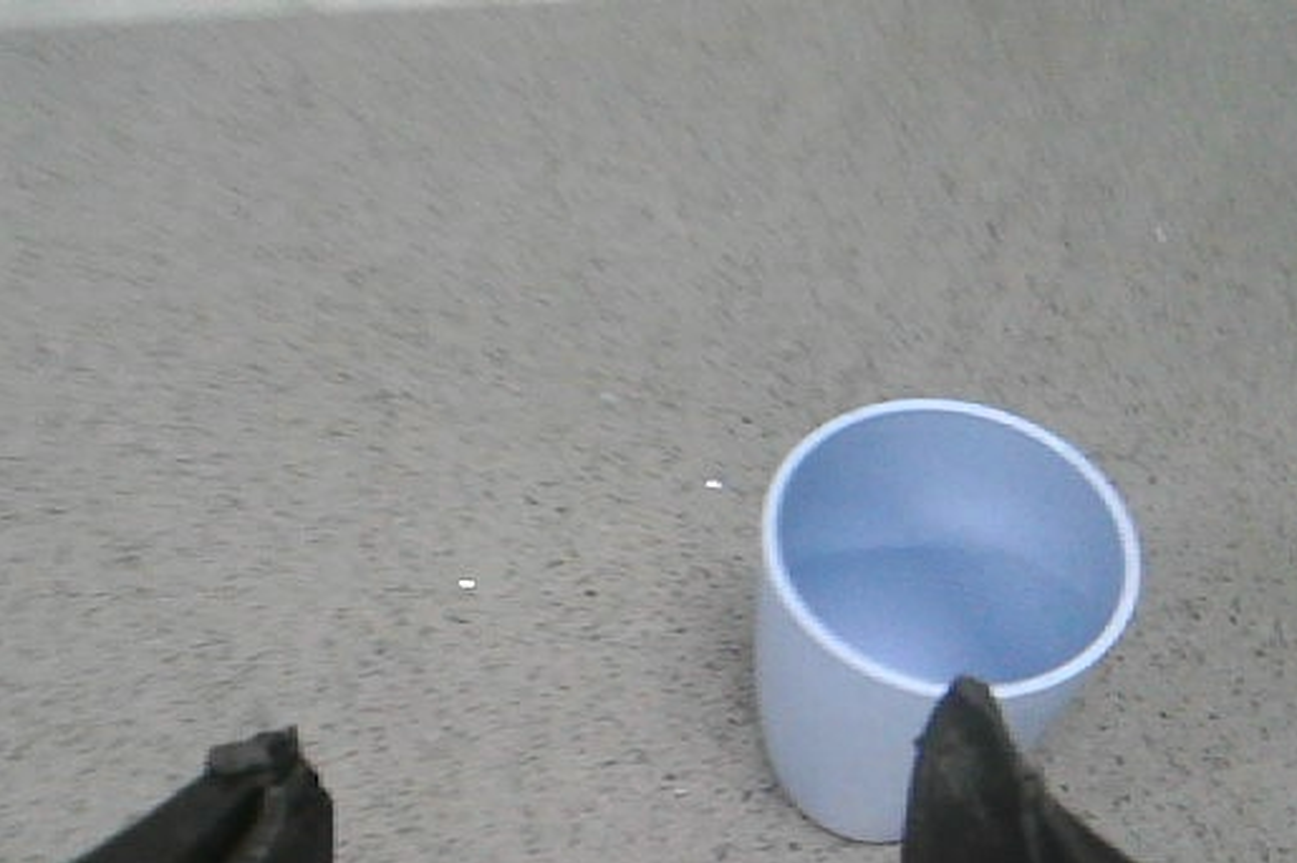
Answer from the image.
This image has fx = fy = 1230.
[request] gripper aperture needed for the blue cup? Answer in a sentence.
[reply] Side to side, the width of the blue cup is about 3.6 inches.
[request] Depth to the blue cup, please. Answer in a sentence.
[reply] From the look of it, the blue cup is 12.2 inches from the camera.
